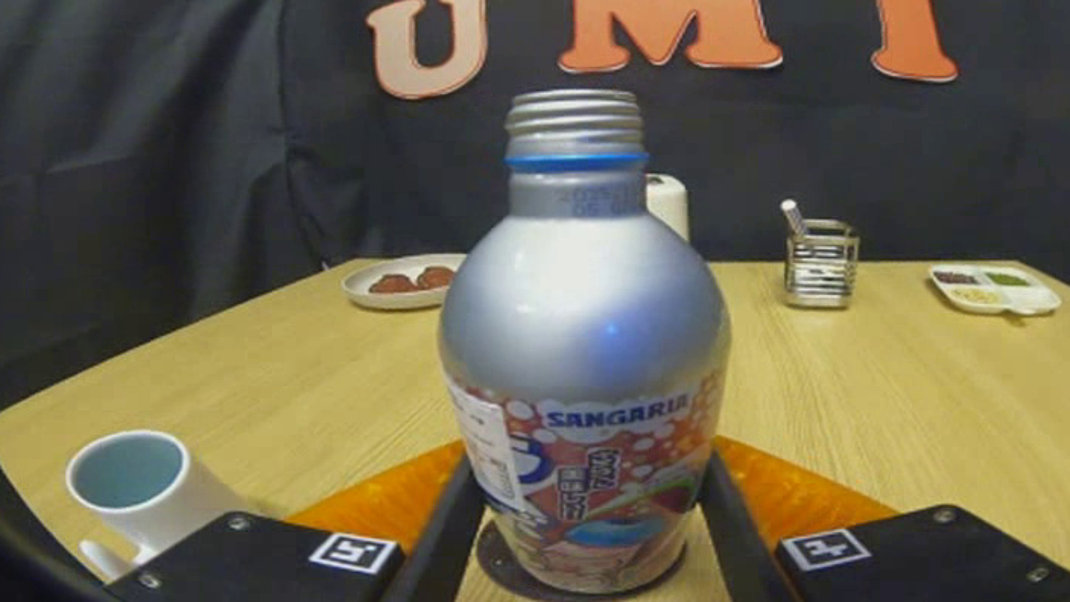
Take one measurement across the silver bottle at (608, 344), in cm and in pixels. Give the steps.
True size ≈ 5.2 cm
Endpoints: (438, 324), (726, 358)
Size in the image = √((726 − 438)² + (358 − 324)²) = 290 px
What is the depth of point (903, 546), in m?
0.064
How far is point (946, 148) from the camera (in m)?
0.643
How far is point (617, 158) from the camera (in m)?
0.091
